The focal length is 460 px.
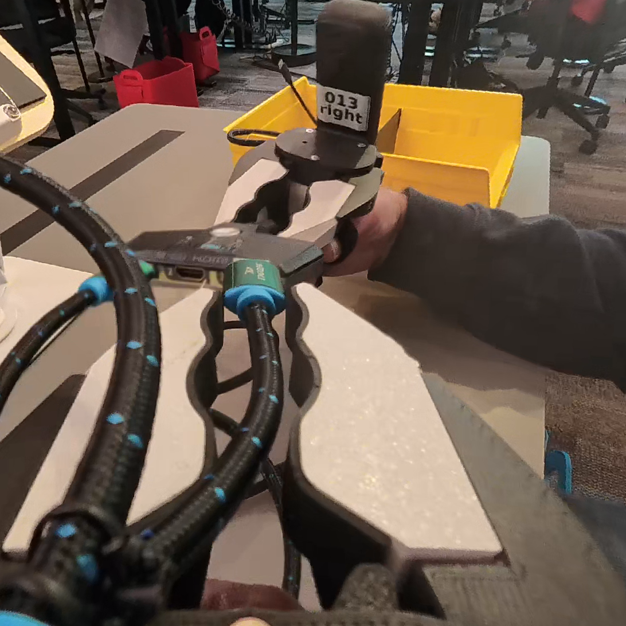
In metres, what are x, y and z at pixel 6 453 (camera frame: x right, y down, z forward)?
(-0.051, 0.023, 0.069)

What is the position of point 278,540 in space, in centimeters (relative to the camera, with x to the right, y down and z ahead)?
(-2.5, 14.2, 27.9)

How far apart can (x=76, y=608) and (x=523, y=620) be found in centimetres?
5.2

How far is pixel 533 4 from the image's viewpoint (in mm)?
2252

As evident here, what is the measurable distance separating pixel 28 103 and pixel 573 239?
456mm

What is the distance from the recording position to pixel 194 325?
0.105 m

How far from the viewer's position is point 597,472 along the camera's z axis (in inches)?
43.98

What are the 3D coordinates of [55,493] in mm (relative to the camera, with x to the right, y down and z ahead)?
(-40, 27, 64)

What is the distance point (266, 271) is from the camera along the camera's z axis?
0.464 ft

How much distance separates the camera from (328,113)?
1.126 feet

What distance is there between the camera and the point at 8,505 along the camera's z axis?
2.40 inches

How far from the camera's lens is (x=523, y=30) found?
92.75 inches

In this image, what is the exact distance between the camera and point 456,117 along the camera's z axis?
615 mm

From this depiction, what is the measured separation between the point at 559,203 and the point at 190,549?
229.2 centimetres

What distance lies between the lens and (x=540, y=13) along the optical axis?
2225 mm
